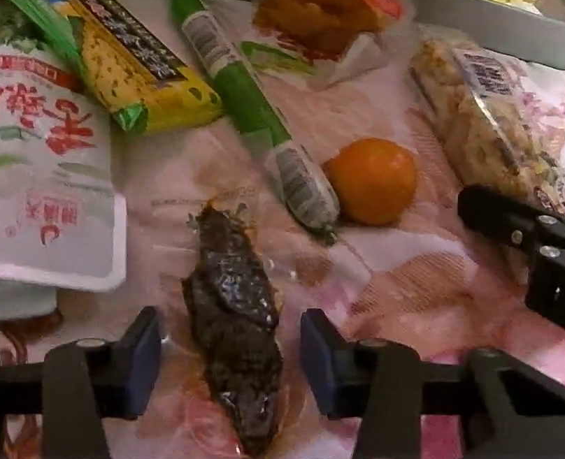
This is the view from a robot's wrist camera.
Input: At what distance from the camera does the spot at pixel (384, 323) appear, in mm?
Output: 178
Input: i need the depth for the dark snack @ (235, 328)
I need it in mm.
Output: 141
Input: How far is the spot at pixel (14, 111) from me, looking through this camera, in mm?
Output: 153
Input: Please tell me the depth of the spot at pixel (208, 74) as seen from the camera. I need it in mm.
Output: 213
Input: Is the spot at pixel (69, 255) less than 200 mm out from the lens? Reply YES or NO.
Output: YES
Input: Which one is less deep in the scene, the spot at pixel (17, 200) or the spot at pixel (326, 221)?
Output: spot at pixel (17, 200)
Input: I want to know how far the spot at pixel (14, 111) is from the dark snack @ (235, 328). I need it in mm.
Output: 101
